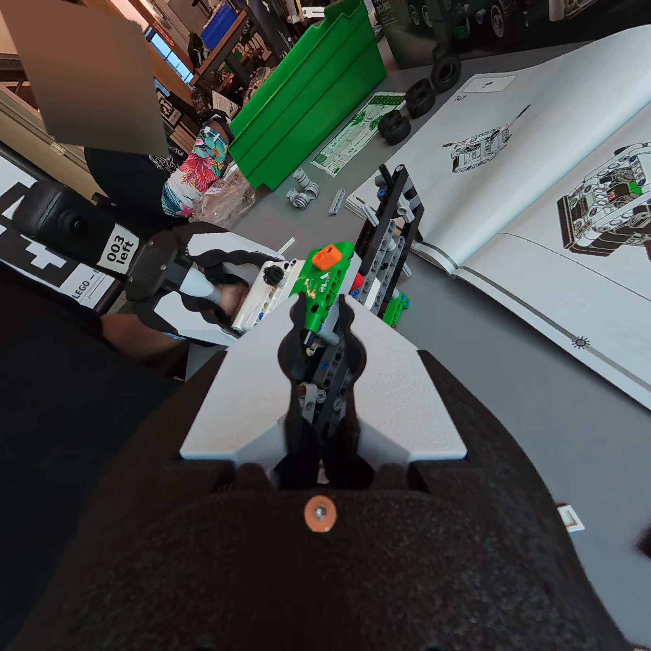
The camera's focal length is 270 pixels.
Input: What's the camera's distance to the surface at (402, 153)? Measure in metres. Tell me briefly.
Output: About 0.301 meters from the camera.
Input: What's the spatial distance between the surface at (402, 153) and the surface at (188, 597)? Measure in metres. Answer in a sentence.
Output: The distance is about 0.363 meters.
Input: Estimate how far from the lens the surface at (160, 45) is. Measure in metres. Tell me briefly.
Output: Maybe 4.201 meters.
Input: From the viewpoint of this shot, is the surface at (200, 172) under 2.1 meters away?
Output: Yes
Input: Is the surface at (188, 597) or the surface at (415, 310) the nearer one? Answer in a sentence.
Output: The surface at (188, 597) is nearer.
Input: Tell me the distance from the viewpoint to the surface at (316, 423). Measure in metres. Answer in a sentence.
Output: The surface at (316, 423) sits about 0.144 meters away.
